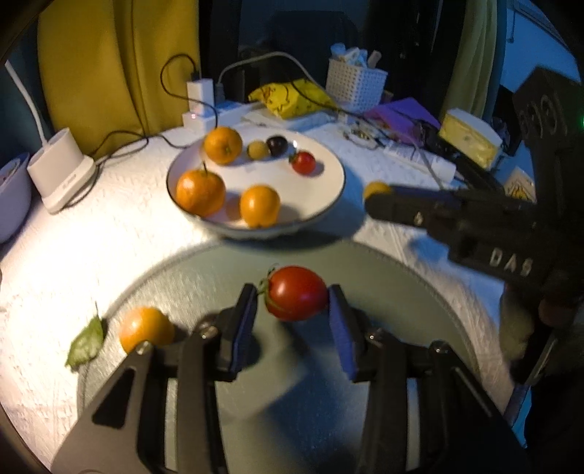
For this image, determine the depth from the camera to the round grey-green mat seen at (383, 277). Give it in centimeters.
17.0
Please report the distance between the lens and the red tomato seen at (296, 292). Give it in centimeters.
10.7
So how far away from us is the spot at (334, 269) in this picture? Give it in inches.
6.7
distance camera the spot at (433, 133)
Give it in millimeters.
320
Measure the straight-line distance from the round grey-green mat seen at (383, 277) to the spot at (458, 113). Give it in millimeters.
377
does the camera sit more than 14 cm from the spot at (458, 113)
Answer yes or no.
yes
